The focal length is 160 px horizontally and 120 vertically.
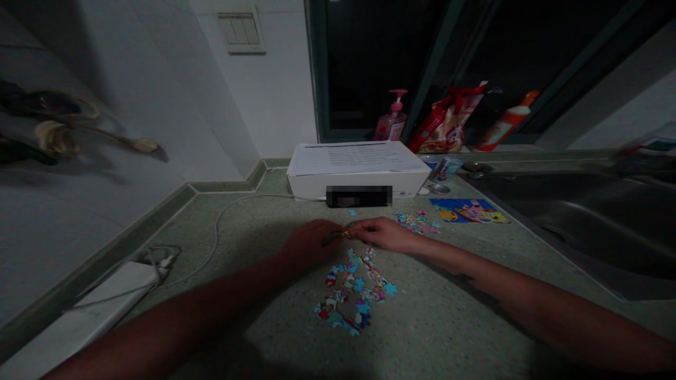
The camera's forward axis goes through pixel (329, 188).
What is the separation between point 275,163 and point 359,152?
345mm

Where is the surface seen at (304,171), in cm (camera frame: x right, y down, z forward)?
(-6.0, -5.5, 39.3)

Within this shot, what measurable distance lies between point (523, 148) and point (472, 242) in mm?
685

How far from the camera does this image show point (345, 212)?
43.0cm

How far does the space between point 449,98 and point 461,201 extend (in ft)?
1.351

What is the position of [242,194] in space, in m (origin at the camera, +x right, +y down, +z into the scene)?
(-0.274, 0.022, 0.517)

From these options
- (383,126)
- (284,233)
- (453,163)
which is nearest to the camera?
(284,233)

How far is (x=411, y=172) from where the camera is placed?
388 millimetres

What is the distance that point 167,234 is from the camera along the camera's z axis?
0.388 metres

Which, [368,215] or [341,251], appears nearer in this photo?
[341,251]

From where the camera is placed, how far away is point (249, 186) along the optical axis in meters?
0.502

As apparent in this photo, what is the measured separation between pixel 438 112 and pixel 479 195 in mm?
362

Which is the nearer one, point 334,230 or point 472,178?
point 334,230

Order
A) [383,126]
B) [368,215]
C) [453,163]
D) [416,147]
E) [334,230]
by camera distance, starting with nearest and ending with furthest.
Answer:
[334,230] < [368,215] < [453,163] < [383,126] < [416,147]

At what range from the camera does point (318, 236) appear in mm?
294

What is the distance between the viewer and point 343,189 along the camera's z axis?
424 mm

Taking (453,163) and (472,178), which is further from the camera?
(472,178)

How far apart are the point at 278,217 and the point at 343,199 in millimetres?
220

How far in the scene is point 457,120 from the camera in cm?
49.4

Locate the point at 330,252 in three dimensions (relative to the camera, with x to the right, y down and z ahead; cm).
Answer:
(0.2, 15.7, 30.8)

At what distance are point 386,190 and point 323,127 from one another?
425 millimetres

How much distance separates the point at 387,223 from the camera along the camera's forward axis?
29.4 centimetres

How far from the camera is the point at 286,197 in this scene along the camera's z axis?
0.491 m
